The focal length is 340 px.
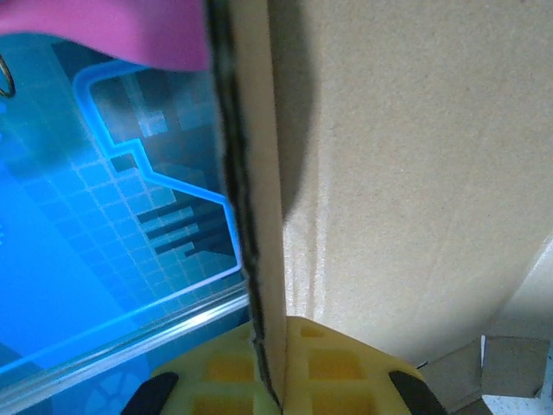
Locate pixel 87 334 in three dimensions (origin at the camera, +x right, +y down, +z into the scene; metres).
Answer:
(-0.382, 0.248, 0.674)

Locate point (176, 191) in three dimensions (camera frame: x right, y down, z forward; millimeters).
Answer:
(-161, -31, 540)

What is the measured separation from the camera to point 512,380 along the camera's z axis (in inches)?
9.84

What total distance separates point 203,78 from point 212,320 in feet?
1.77

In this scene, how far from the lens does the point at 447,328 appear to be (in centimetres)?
21.4

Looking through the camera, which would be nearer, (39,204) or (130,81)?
(130,81)

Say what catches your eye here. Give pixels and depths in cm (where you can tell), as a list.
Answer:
- blue patterned back panel (104,215): 51.0 cm
- paper box (390,129)

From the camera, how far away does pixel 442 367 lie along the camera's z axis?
0.24 meters

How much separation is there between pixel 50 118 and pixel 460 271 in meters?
0.44

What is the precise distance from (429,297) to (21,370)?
0.80 m

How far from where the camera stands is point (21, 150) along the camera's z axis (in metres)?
0.40

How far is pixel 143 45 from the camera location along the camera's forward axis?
13.5cm

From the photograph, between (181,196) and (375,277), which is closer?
(375,277)

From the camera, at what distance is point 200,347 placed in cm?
7.4

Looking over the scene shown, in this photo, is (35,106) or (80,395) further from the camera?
(80,395)

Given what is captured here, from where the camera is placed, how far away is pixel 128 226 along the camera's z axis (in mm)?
544

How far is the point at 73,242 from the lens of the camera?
20.33 inches

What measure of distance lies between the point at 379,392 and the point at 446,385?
24.0 cm
